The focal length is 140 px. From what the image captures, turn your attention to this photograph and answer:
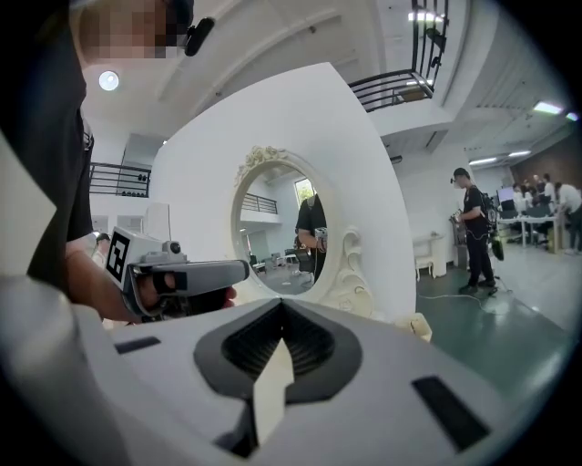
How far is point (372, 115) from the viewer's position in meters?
1.650

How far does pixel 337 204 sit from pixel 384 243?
0.641 feet

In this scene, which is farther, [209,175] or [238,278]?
[209,175]

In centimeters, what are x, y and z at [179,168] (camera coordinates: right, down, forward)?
(-116.8, -68.5, 113.0)

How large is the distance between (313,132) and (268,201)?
34.9 centimetres

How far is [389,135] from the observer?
163.1 cm

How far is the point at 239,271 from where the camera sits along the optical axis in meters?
0.139

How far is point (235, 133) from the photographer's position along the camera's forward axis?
0.686m

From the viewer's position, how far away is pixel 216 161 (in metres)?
0.773

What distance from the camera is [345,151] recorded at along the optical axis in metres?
0.423

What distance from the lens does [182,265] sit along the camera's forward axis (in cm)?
11.4

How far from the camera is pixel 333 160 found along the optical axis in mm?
439

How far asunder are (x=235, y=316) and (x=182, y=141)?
1956mm

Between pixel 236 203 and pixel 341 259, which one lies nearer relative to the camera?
pixel 341 259

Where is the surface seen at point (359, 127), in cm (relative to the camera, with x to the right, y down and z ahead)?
(25.2, -38.7, 40.2)

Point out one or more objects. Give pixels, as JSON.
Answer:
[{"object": "mirror", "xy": [281, 236]}]

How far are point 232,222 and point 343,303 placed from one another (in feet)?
1.929

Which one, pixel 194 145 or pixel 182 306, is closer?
pixel 182 306
